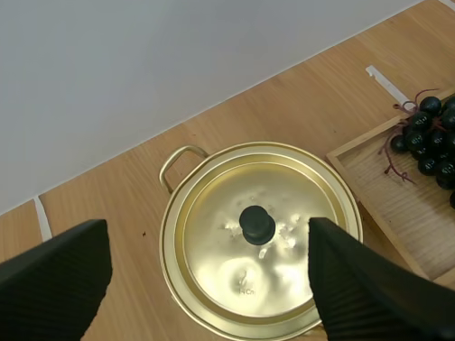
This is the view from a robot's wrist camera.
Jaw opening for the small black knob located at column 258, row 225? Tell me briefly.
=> Looks like 2.5cm.
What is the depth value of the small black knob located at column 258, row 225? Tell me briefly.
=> Around 27.1cm.
